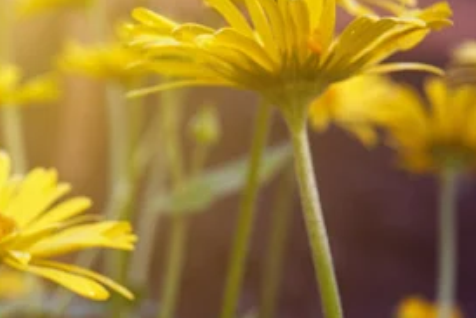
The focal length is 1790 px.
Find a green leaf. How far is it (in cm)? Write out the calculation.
Location: (223, 183)
Opposite edges: (160, 209), (290, 152)
Size in pixels = sqrt((290 - 160)^2 + (209 - 152)^2) = 142 px
Physical size: about 3.9 cm
Distance from the camera = focal length * physical size / size in pixels = 1790 * 3.9 / 142 = 49.2 cm
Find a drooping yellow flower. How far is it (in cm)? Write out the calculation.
Location: (278, 42)
Opposite edges: (136, 53), (445, 21)
Size in pixels = sqrt((445 - 136)^2 + (53 - 21)^2) = 311 px
Physical size: about 6.1 cm
Distance from the camera = focal length * physical size / size in pixels = 1790 * 6.1 / 311 = 35.1 cm
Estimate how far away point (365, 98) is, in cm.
55.5
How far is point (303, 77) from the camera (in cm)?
36.0
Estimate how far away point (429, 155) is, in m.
0.575
